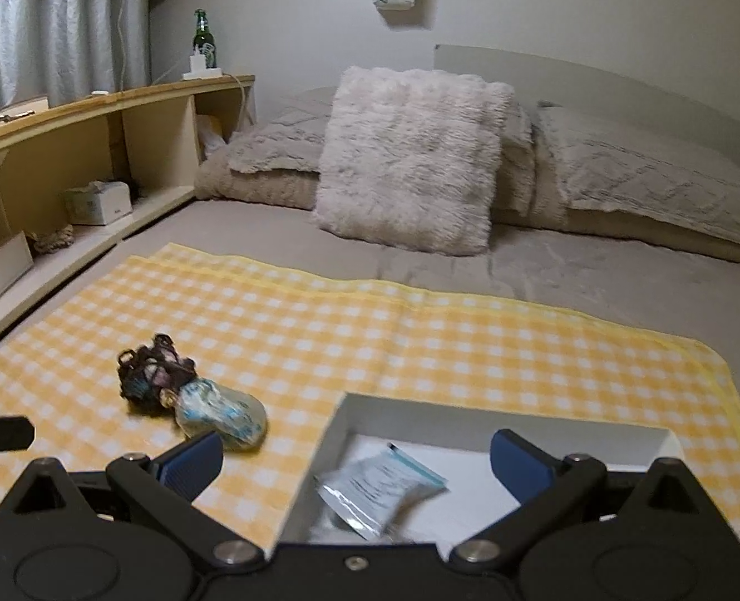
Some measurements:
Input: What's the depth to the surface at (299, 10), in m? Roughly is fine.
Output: 1.02
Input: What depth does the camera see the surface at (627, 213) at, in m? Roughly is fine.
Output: 0.78
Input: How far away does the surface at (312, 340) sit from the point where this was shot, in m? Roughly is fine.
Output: 0.51
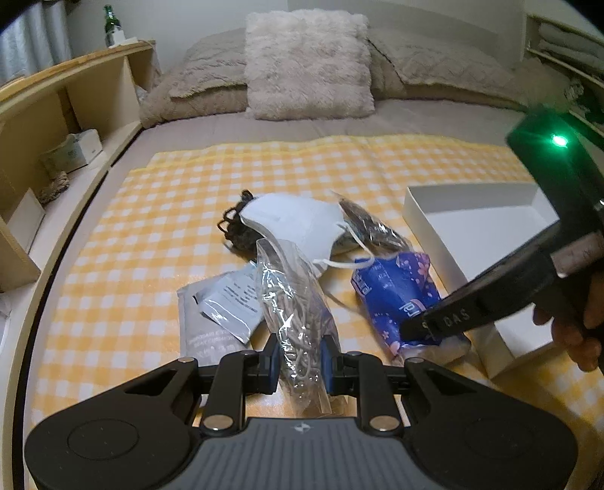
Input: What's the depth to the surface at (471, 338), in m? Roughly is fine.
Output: 0.25
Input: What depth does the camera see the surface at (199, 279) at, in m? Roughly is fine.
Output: 0.31
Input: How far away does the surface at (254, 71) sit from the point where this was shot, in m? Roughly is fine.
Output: 0.61
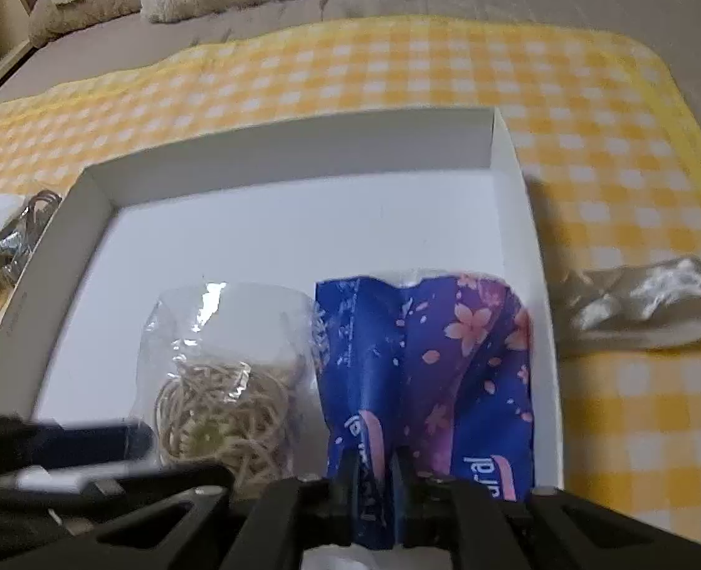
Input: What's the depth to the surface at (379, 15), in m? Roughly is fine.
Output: 0.49
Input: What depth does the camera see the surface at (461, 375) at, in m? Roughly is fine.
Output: 0.15
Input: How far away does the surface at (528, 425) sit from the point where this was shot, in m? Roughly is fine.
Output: 0.15
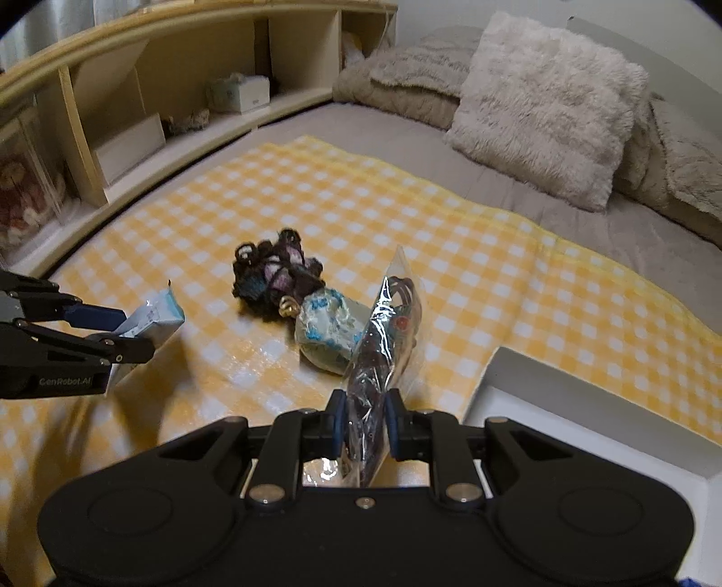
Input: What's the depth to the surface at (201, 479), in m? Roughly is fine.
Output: 0.06
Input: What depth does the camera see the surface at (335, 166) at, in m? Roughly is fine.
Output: 0.51
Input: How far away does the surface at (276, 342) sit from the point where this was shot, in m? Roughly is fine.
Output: 0.30
